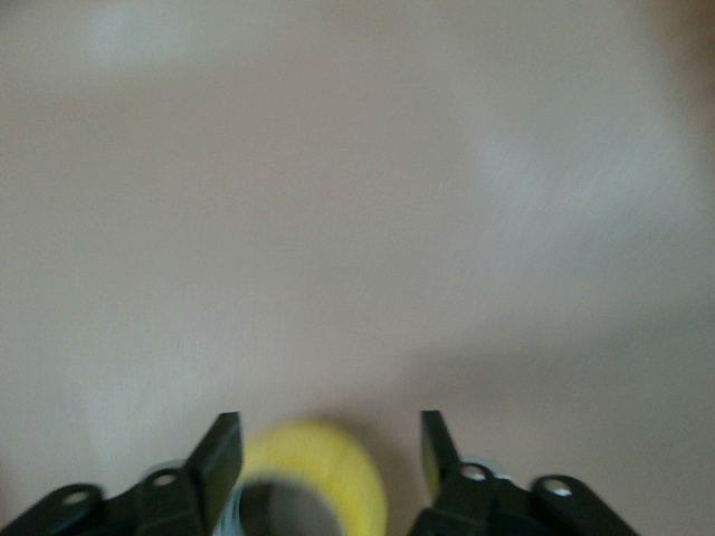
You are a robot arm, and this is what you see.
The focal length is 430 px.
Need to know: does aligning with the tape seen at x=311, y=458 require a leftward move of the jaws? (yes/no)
yes

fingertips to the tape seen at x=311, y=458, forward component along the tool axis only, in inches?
Roughly 2.3 in ahead of the tips.

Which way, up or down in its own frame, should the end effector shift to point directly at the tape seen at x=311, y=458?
Shift down.

